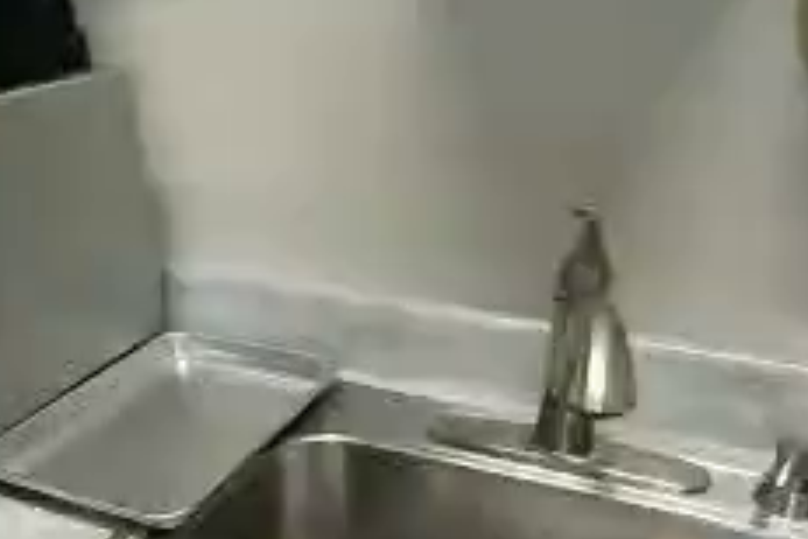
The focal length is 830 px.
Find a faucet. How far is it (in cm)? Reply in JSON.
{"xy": [589, 351], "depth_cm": 53.1}
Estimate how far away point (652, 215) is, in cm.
74.6
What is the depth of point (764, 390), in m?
0.740
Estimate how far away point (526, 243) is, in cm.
80.6
